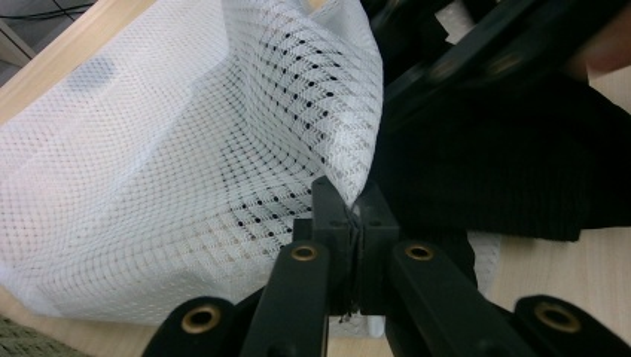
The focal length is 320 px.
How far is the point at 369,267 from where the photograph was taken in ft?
0.258

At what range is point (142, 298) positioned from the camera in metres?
0.189

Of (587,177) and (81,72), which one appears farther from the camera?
(81,72)

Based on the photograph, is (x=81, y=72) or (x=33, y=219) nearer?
(x=33, y=219)

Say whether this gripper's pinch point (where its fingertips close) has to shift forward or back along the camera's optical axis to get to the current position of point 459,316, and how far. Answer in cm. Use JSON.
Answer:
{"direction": "back", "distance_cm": 6.0}

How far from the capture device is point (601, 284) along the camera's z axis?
0.654 ft

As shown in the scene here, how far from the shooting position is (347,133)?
0.106 meters

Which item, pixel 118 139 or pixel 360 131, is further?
pixel 118 139

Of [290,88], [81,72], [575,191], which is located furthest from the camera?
[81,72]

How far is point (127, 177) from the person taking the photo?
0.260 metres

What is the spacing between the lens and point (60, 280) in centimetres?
22.0

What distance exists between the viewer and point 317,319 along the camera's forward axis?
54 mm

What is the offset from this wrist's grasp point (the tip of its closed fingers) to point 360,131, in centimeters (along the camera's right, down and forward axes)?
(0.5, -2.2, -0.7)

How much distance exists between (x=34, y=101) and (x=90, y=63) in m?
0.062

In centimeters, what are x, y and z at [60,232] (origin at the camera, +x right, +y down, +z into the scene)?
(-19.6, 4.2, 24.7)

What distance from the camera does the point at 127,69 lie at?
1.059ft

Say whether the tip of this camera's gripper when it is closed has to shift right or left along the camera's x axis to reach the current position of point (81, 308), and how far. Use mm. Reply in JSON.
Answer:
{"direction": "left", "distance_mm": 165}

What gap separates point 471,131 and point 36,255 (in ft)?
1.088

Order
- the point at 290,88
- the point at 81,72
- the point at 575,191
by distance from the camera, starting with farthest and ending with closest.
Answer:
the point at 81,72 > the point at 575,191 > the point at 290,88

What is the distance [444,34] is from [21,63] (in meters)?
1.961

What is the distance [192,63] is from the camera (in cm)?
32.0

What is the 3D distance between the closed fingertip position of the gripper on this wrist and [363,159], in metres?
0.017

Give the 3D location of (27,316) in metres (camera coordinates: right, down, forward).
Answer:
(-0.199, 0.096, 0.222)

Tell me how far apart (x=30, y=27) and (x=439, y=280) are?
2085mm

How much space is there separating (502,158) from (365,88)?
5.87 inches

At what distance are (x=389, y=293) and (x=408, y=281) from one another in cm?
1.3

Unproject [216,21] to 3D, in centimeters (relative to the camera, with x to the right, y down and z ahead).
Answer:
(-10.6, -17.0, 34.8)
